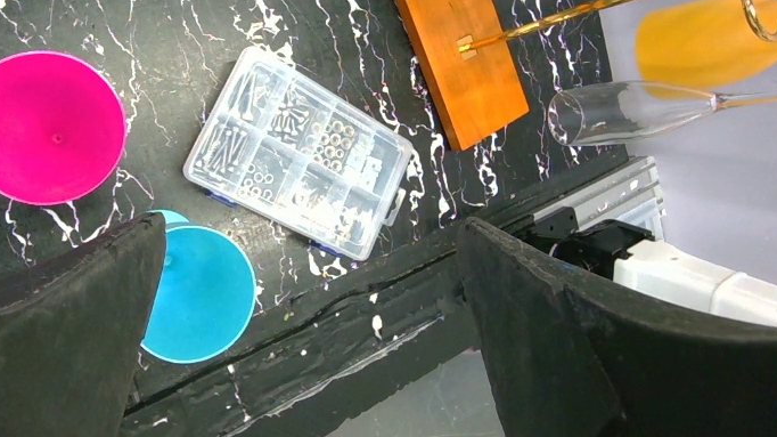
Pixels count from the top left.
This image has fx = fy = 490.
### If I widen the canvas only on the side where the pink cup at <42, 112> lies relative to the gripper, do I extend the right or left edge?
Left.

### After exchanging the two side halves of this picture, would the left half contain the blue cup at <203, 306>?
No.

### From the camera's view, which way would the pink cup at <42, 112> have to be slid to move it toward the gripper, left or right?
Right.

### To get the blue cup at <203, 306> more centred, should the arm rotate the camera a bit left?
Yes.

